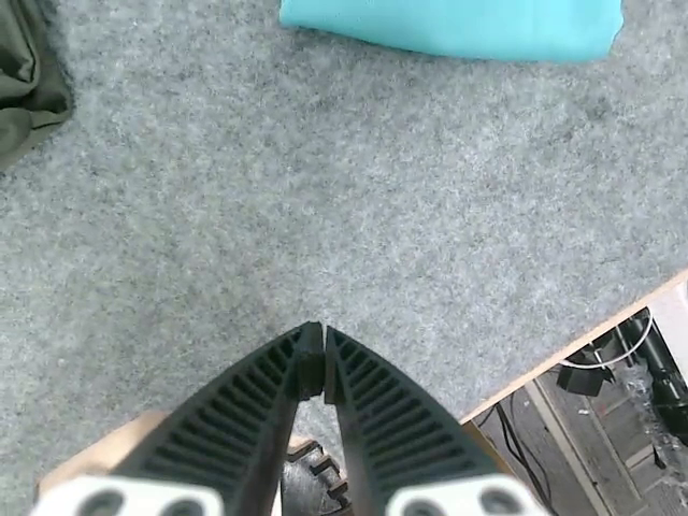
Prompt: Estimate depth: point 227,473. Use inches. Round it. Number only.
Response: 3

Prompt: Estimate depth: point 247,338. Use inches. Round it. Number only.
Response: 9

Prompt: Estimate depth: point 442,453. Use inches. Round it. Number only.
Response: 3

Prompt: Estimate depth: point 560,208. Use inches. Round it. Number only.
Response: 10

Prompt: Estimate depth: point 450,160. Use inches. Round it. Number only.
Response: 9

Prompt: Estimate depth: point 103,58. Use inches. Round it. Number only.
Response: 8

